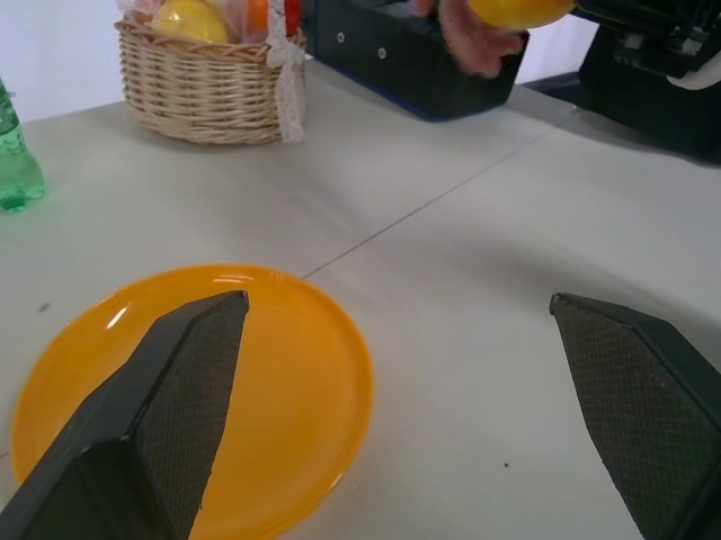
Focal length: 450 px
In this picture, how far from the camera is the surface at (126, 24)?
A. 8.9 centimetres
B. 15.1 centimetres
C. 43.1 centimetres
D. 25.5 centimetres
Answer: C
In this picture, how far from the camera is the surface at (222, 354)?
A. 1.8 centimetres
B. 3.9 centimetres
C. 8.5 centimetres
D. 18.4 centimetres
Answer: C
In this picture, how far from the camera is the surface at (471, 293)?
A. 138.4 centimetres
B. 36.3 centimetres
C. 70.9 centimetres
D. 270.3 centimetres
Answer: B
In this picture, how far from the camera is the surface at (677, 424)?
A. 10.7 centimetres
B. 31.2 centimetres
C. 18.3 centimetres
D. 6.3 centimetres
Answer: D
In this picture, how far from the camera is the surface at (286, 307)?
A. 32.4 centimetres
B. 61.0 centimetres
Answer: A
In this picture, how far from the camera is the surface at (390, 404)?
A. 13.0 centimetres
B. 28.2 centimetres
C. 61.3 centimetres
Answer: B
